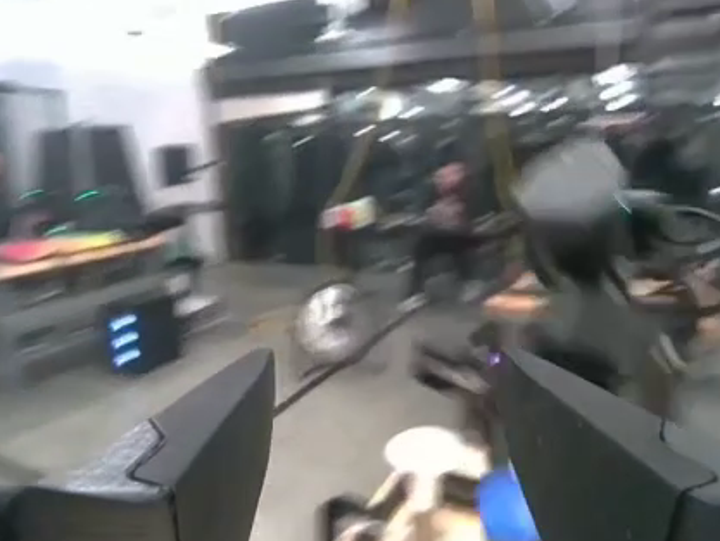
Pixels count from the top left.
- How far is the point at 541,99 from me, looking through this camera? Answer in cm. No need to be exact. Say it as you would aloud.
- four hundred sixty-one centimetres
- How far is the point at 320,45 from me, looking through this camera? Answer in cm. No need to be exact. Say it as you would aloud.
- five hundred fifteen centimetres
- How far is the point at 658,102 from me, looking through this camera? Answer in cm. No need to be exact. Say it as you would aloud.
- four hundred twenty-five centimetres
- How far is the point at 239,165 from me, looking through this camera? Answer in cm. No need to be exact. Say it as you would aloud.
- five hundred forty-one centimetres
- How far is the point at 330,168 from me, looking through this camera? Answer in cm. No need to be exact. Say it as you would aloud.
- five hundred twenty-four centimetres
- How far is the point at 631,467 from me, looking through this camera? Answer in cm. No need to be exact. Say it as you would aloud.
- seven centimetres
